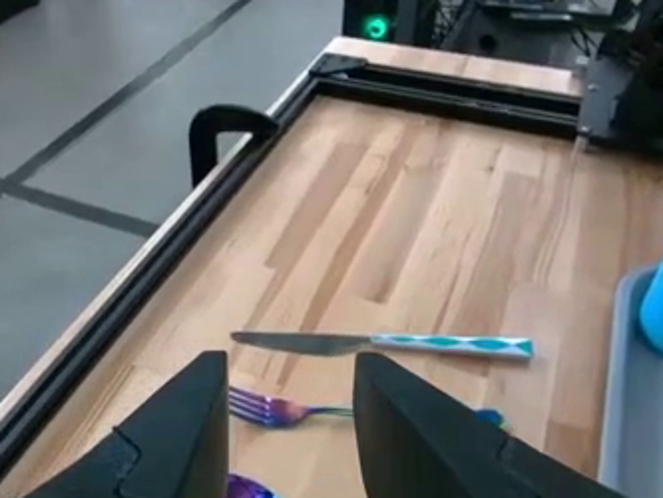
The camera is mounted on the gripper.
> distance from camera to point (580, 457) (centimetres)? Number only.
44.7
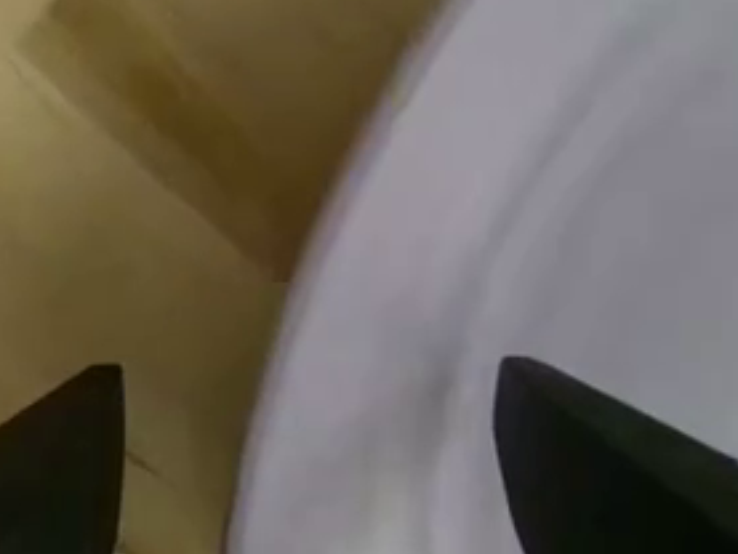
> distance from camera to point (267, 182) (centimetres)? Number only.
11.2
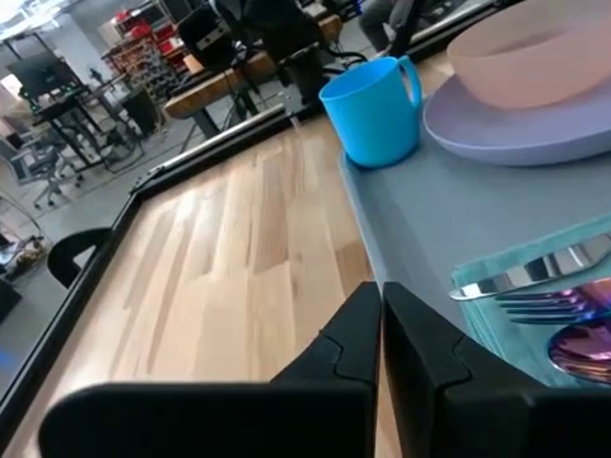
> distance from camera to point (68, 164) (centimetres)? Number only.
474.2
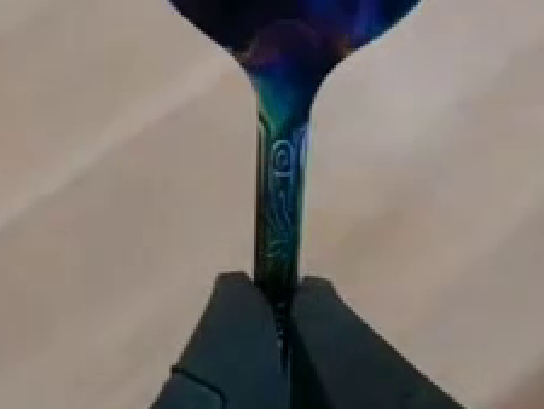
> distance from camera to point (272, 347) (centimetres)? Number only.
8.3
